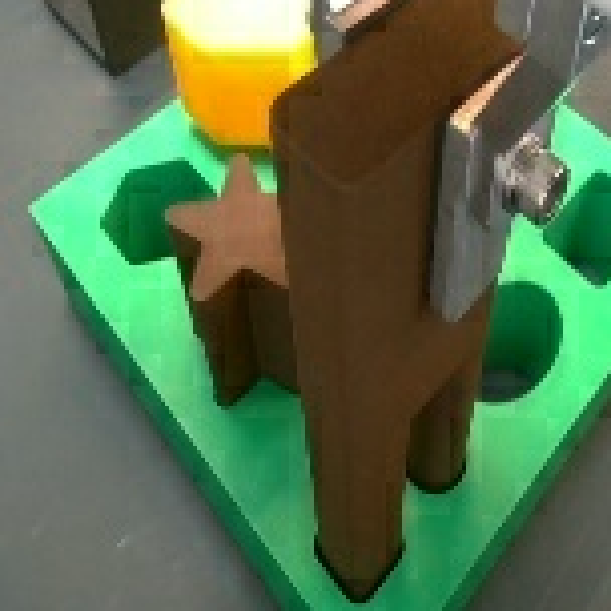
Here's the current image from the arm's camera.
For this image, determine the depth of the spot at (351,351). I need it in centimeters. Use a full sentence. The spot at (351,351) has a depth from the camera of 14.2 cm.
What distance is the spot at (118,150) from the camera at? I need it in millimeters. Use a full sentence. From the lens, the spot at (118,150) is about 323 mm away.
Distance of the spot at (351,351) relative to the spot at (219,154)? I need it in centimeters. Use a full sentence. The vector from the spot at (219,154) to the spot at (351,351) has a length of 19.2 cm.
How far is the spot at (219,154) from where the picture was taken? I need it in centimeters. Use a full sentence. The spot at (219,154) lies at roughly 31.6 cm from the camera.
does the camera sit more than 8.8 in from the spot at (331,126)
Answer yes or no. no
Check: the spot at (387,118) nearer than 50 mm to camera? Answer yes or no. no
